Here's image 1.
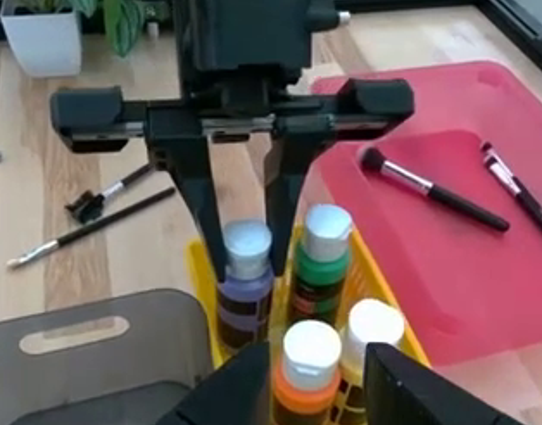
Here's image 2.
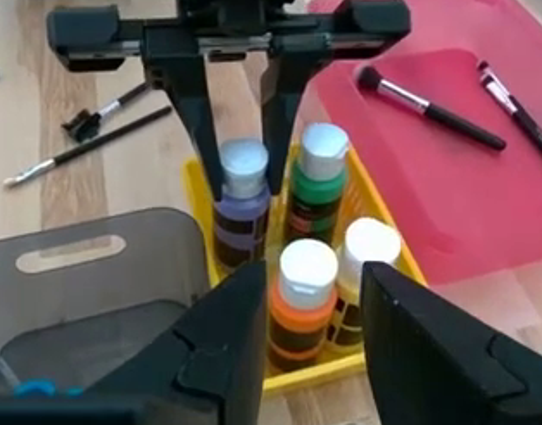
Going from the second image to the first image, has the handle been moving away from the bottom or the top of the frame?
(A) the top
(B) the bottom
A

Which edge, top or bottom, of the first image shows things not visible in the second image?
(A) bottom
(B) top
B

